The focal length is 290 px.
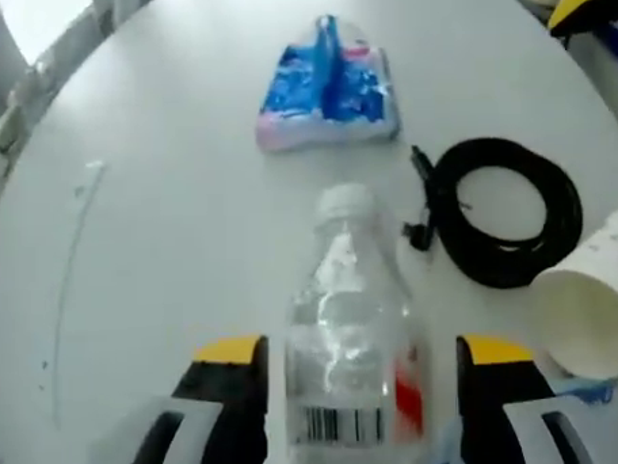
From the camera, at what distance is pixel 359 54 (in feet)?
0.760

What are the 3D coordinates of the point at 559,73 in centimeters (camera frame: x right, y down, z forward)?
(26.9, -17.7, 19.1)

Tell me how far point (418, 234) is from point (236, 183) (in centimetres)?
13.1

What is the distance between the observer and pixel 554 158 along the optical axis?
155 mm

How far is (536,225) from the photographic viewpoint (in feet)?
0.461

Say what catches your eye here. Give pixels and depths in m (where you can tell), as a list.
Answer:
- cable (507, 210)
- packet (324, 105): 0.174 m
- cup (603, 305)
- bottle (346, 360): 0.092 m
- table (172, 170): 0.227 m

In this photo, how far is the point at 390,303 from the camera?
10.4cm

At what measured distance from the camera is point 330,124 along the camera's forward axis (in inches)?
6.90

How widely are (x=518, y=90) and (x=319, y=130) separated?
19.5 centimetres

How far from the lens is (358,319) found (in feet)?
0.323

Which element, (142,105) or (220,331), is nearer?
(220,331)

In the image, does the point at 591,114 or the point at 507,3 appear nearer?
the point at 591,114

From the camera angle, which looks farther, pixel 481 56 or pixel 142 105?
pixel 142 105

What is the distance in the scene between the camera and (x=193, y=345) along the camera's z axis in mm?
160

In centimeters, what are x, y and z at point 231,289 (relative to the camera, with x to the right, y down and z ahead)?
(-4.8, 3.5, 17.0)

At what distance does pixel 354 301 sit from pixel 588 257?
107 mm

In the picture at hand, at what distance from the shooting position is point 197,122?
0.248m

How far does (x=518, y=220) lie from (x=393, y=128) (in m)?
0.104
